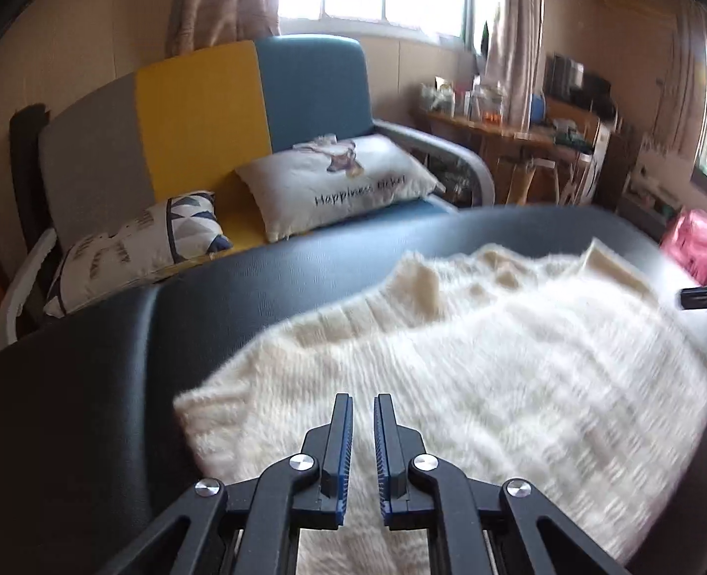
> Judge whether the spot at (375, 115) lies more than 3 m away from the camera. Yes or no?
no
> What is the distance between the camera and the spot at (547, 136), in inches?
That's 47.3 in.
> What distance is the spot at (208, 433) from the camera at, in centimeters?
Its depth is about 14.8 cm.
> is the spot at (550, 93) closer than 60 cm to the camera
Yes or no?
no
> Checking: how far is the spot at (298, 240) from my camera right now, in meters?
I'd estimate 0.348 m.
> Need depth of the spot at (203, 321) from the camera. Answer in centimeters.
Estimated at 25.2 cm.
